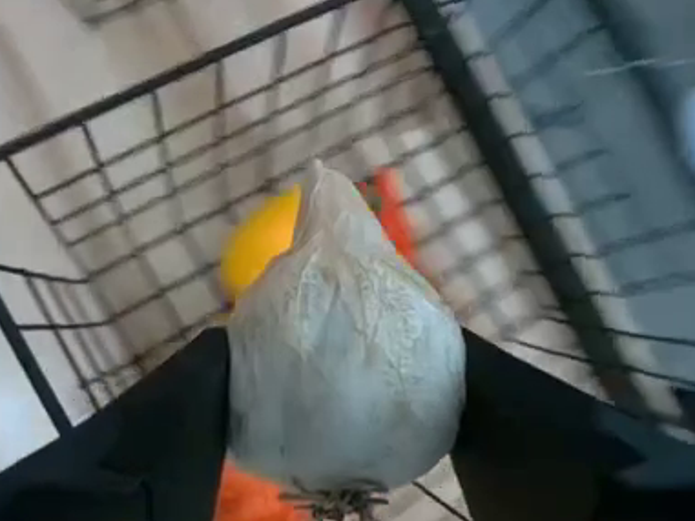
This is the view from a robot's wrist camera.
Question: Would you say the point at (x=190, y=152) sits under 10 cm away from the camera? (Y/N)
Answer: N

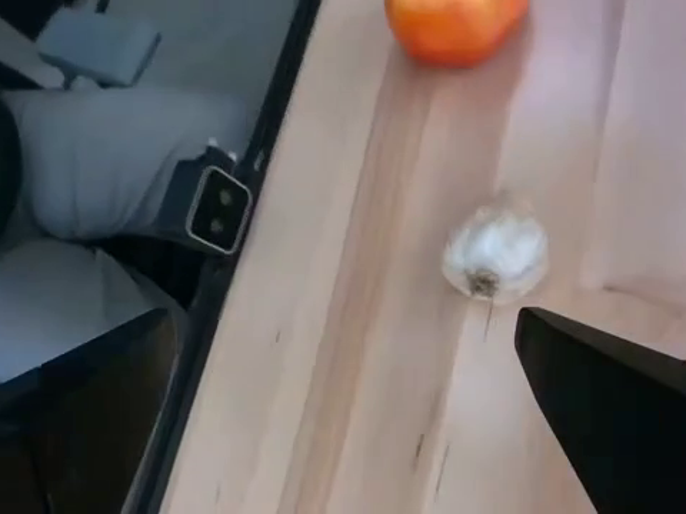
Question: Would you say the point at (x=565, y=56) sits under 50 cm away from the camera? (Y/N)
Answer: Y

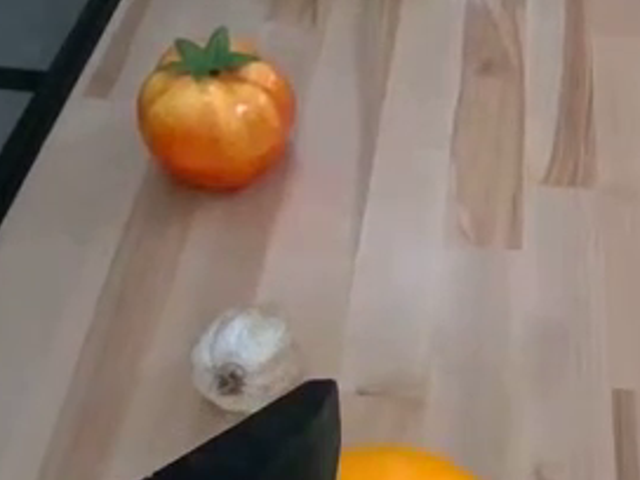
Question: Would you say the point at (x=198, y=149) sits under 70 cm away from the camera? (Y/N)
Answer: Y

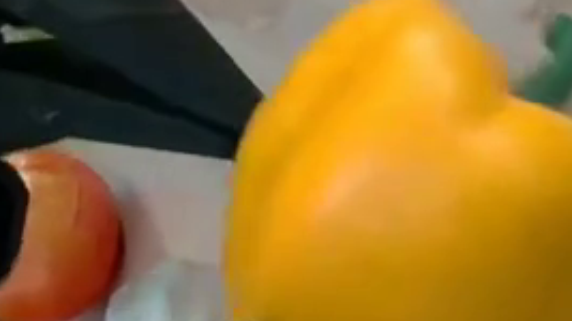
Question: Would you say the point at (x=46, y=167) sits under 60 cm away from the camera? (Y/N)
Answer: Y

